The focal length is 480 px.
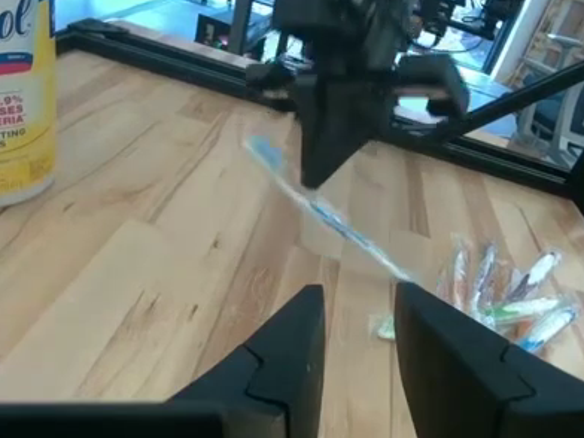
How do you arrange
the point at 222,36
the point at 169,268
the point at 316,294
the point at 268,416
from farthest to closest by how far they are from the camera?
1. the point at 222,36
2. the point at 169,268
3. the point at 316,294
4. the point at 268,416

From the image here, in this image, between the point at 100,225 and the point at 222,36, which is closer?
the point at 100,225

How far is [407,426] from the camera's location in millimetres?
287

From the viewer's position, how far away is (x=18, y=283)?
31.3 centimetres

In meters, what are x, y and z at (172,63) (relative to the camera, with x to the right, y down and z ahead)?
(-0.162, -0.212, 0.663)

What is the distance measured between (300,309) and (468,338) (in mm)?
30

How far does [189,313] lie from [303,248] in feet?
0.408

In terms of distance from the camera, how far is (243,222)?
0.425 meters

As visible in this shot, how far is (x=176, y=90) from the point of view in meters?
0.633

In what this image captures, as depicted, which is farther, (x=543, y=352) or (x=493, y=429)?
(x=543, y=352)

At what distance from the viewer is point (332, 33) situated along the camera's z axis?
0.320m

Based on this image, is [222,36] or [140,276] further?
[222,36]

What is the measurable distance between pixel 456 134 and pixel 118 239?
1.521 ft

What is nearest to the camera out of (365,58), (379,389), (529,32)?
(379,389)

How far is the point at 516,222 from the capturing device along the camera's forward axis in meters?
0.555

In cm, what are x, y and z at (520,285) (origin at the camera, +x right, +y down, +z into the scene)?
(21.4, 6.2, 43.8)

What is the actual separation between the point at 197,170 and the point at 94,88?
199mm

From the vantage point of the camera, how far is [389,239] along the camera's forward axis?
0.457 m

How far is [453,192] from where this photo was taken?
58.0 centimetres

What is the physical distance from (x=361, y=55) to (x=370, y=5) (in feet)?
0.109

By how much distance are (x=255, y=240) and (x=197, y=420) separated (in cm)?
37.2

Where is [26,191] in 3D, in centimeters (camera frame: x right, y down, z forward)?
(-19.8, -2.1, 37.0)

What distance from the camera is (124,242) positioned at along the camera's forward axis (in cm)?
36.7
